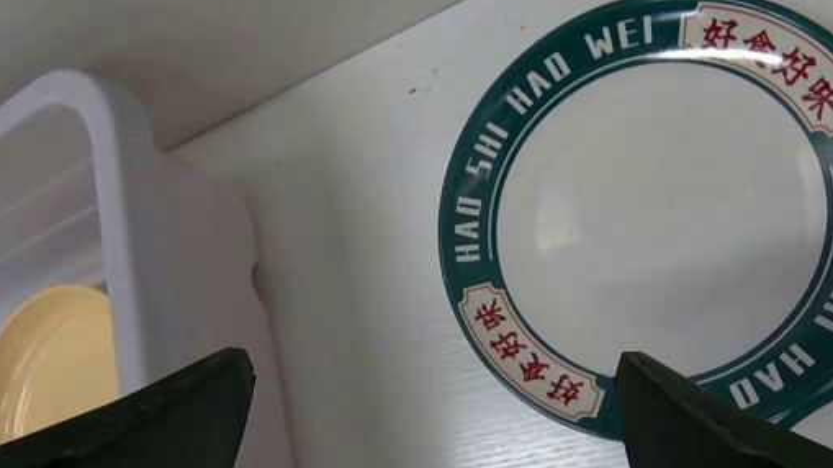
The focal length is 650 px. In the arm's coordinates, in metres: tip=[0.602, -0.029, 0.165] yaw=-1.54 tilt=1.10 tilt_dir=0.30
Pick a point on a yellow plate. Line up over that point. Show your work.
Yellow plate: at (46, 373)
Where the gripper would land: (593, 375)
Offset right in the picture ≈ -0.365 m
Offset up in the picture ≈ 0.003 m
Picture right, in the arm's axes = (cos(yaw), sin(yaw)) = (cos(-1.54), sin(-1.54)) = (0.031, -1.000)
Picture up, in the arm's axes = (-sin(yaw), cos(yaw)) = (1.000, 0.031)
Move = offset right × picture right + offset up × picture up = -0.365 × (0.031, -1.000) + 0.003 × (1.000, 0.031) = (-0.008, 0.365) m
New position = tip + move = (0.602, -0.029) + (-0.008, 0.365) = (0.594, 0.336) m
Length of the move = √((-0.008)² + 0.365²) = 0.365 m
Lined up to begin with (within 0.02 m)? 0.365 ≥ 0.02, so no
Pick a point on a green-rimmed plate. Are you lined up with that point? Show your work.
Green-rimmed plate: at (679, 182)
Where the gripper would land: (593, 375)
Offset right in the picture ≈ 0.038 m
Offset up in the picture ≈ 0.076 m
Picture right, in the arm's axes = (cos(yaw), sin(yaw)) = (cos(-1.54), sin(-1.54)) = (0.031, -1.000)
Picture up, in the arm's axes = (-sin(yaw), cos(yaw)) = (1.000, 0.031)
Move = offset right × picture right + offset up × picture up = 0.038 × (0.031, -1.000) + 0.076 × (1.000, 0.031) = (0.077, -0.036) m
New position = tip + move = (0.602, -0.029) + (0.077, -0.036) = (0.679, -0.065) m
Length of the move = √(0.077² + (-0.036)²) = 0.085 m
Lined up (within 0.02 m)? 0.085 ≥ 0.02, so no
